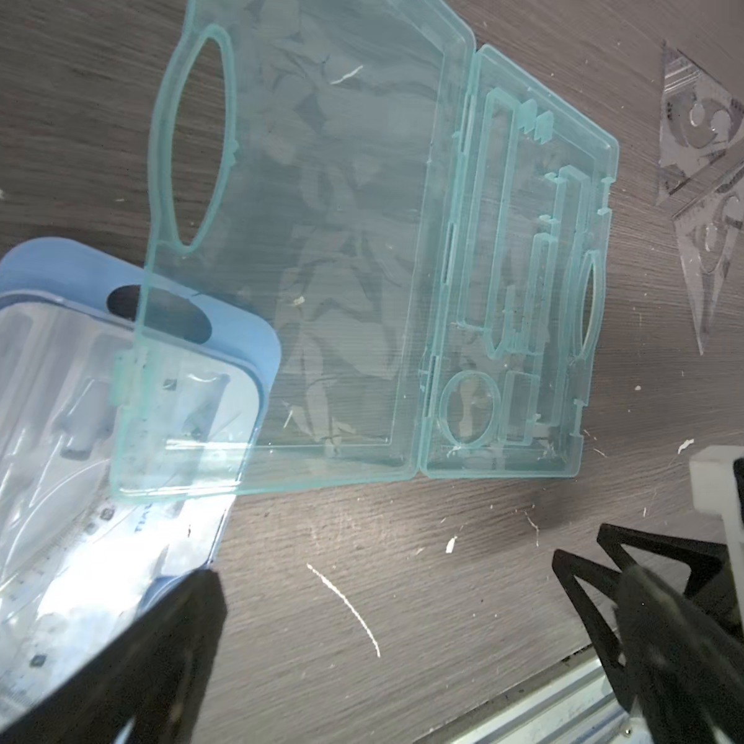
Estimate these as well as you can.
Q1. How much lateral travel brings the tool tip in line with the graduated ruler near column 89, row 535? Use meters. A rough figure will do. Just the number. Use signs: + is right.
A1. -0.12

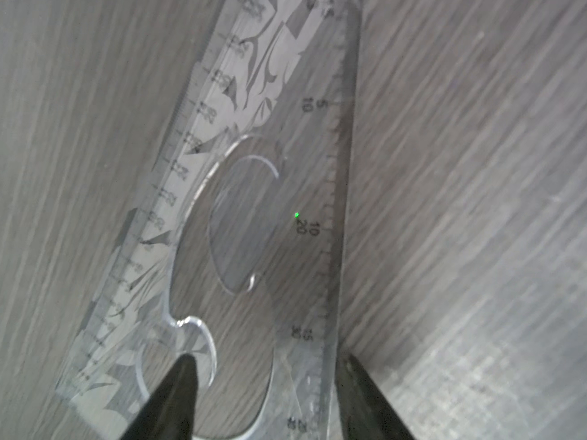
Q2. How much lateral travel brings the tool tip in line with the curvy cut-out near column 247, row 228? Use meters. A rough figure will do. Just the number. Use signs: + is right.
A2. -0.01

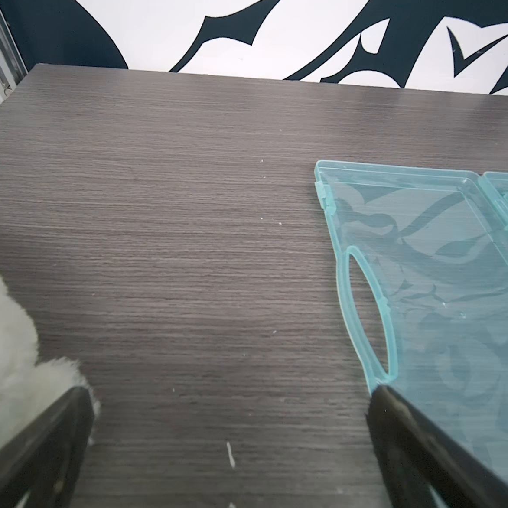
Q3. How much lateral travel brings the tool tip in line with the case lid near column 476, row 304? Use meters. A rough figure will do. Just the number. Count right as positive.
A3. +0.17

